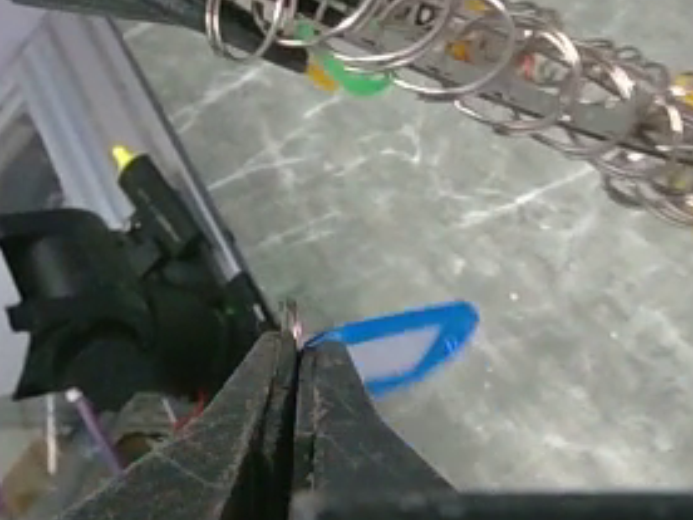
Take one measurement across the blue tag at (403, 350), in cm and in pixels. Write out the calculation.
Real size ≈ 3.7 cm
Edges: (395, 312), (410, 383)
Size in the image = √((410 − 395)² + (383 − 312)²) = 73 px
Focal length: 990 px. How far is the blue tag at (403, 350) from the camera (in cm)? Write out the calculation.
Depth = focal length × real size / size in the image = 990 × 3.7 / 73 = 50.2 cm
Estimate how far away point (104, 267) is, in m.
0.47
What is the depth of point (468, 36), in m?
0.16
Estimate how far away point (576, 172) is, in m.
0.47
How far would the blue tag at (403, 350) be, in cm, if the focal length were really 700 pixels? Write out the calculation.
Depth = focal length × real size / size in the image = 700 × 3.7 / 73 = 35.5 cm
